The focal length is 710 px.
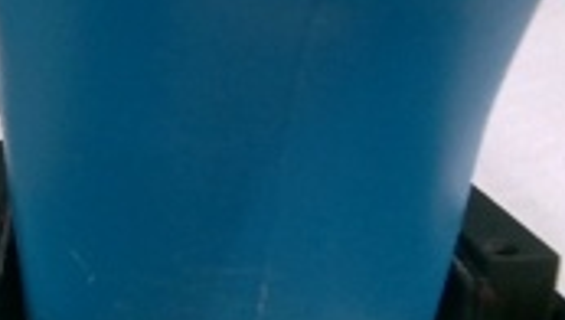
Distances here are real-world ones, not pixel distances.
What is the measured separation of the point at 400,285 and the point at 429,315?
0.46 inches

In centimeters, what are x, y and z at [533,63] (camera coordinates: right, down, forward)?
(13.3, -5.3, 42.4)

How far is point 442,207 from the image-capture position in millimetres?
70

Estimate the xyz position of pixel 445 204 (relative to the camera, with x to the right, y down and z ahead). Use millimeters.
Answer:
(14, 4, 70)

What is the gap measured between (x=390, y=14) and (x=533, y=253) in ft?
0.144

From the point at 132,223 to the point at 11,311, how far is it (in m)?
0.030

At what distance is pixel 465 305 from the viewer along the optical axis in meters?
0.083

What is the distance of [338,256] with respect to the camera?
65 mm

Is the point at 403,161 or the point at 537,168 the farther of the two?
the point at 537,168

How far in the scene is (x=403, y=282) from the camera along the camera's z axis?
72mm

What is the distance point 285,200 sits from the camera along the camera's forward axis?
59 millimetres

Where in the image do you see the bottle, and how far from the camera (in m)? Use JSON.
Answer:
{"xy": [256, 132], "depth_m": 0.055}

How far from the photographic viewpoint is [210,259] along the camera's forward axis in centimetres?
6.2

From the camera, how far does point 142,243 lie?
0.060 meters

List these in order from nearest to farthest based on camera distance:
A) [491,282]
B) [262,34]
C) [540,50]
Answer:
[262,34]
[491,282]
[540,50]

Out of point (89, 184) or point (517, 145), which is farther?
point (517, 145)

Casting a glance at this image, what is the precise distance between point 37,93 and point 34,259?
0.067 feet

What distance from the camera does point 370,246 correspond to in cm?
6.6
